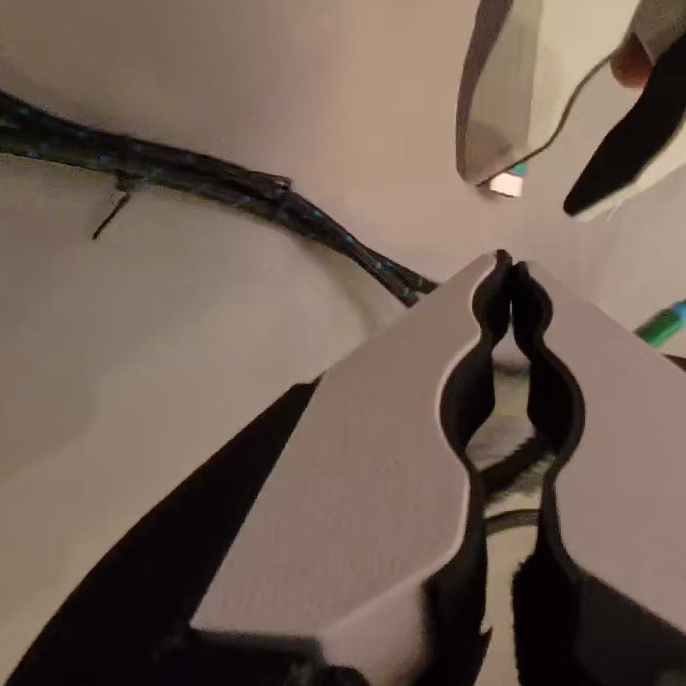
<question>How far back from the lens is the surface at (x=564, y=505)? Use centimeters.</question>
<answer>It's roughly 7.4 centimeters from the lens.</answer>
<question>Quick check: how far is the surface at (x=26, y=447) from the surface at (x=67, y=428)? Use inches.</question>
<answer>Approximately 0.4 inches.</answer>
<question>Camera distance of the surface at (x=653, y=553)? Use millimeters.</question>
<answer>The depth is 66 millimeters.</answer>
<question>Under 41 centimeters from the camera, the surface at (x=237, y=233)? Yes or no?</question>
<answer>Yes.</answer>
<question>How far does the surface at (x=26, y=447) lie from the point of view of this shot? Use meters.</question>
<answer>Its depth is about 0.212 meters.</answer>
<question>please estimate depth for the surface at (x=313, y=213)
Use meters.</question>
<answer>About 0.241 meters from the camera.</answer>
